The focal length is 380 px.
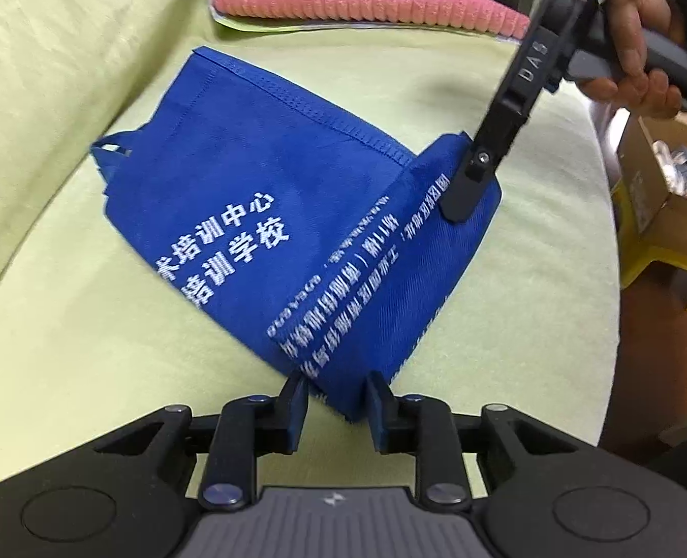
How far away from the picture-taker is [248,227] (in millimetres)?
222

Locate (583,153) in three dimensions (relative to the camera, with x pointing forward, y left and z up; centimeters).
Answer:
(28.2, -21.8, 11.7)

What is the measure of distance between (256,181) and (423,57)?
1.022ft

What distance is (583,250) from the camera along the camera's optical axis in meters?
0.224

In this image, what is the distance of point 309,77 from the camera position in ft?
1.290

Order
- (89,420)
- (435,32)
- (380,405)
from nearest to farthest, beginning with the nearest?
(380,405) → (89,420) → (435,32)

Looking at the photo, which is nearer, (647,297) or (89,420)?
(89,420)

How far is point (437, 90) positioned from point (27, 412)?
0.475 m

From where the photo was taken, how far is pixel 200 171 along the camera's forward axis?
231 mm

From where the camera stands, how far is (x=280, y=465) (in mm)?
174

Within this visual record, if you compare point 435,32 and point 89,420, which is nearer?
point 89,420

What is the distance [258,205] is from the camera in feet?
0.734

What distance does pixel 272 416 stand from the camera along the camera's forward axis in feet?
0.334

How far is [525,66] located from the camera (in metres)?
0.149

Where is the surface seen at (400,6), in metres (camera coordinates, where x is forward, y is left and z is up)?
(0.441, -0.082, 0.395)

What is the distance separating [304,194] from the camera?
0.223 m

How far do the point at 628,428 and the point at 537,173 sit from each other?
532 mm

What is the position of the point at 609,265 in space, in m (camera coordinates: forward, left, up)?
(0.217, -0.184, 0.012)

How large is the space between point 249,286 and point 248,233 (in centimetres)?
3.3

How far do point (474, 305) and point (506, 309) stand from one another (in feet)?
0.065

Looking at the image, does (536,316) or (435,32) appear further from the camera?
(435,32)

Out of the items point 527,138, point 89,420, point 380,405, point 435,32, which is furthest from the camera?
point 435,32

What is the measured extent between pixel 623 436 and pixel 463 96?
59.6cm
